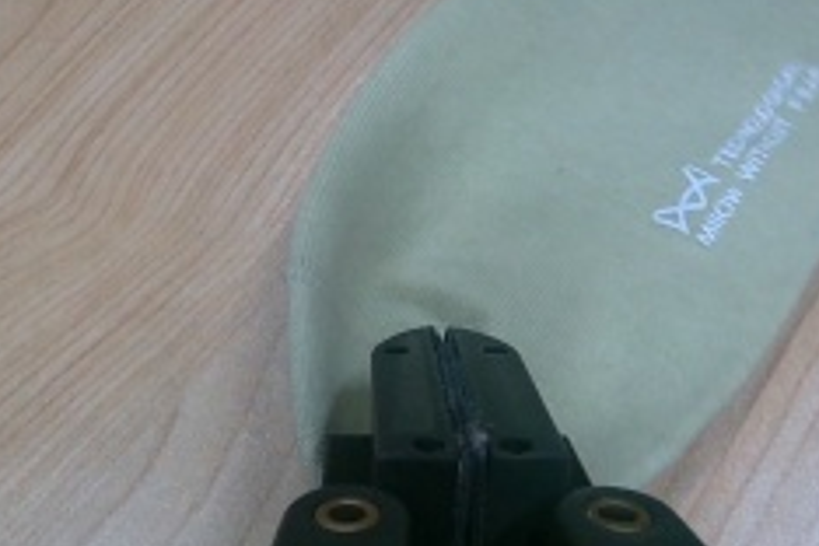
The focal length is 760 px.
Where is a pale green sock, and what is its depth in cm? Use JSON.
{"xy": [596, 162], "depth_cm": 11.4}
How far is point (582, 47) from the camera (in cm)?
12.7
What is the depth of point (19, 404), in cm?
12.1
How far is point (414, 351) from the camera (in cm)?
9.6
